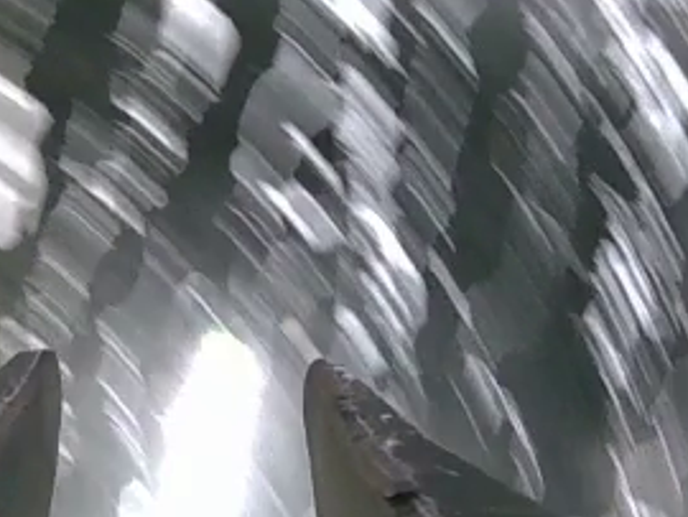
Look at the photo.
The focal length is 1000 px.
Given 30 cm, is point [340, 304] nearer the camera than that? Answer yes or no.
No
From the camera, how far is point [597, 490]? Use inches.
15.6 in
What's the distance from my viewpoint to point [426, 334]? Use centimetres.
37.7 cm
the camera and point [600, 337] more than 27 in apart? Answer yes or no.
No
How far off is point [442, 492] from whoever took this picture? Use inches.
3.8 in
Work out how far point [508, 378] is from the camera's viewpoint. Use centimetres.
38.6 cm
